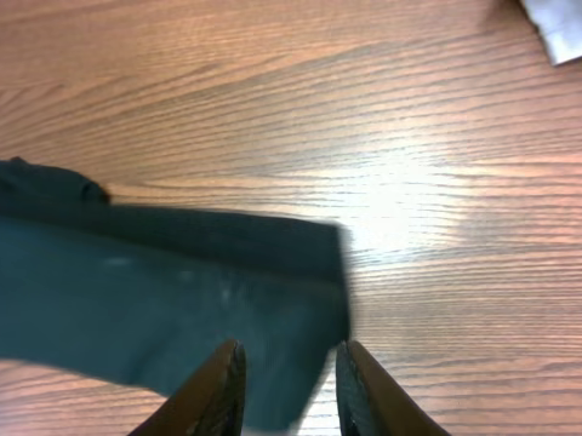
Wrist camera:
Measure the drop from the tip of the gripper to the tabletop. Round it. around 26 cm
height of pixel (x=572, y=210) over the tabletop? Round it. around 0 cm
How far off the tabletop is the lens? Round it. around 36 cm
